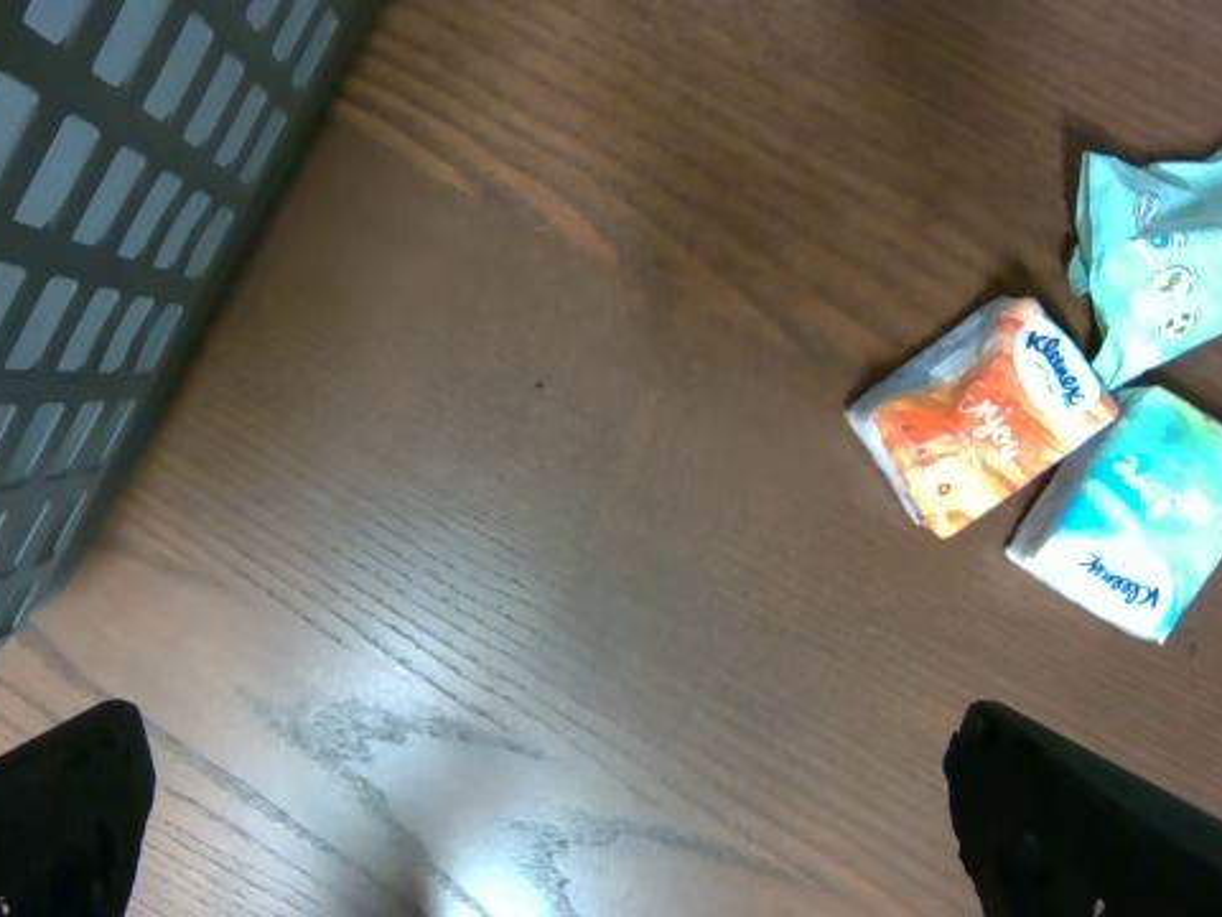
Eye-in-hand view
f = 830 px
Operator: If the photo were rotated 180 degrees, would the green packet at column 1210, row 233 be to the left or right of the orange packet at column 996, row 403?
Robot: left
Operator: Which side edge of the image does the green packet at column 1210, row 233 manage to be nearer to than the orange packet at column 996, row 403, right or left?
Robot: right
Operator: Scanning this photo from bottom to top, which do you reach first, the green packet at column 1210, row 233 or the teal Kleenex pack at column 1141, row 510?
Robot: the teal Kleenex pack
